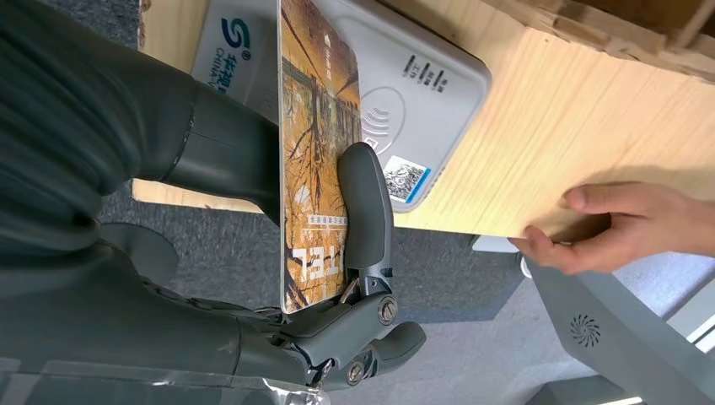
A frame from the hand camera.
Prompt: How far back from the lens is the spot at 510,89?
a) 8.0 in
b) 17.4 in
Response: a) 8.0 in

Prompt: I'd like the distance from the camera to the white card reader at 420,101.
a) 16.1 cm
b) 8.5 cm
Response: a) 16.1 cm

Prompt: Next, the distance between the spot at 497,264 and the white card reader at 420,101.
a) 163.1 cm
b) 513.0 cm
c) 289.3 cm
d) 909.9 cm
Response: a) 163.1 cm

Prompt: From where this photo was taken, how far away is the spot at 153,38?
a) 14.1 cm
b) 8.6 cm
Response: a) 14.1 cm

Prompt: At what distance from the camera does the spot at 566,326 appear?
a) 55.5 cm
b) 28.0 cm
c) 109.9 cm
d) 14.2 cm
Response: c) 109.9 cm

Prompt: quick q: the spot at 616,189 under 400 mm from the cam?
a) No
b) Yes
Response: b) Yes

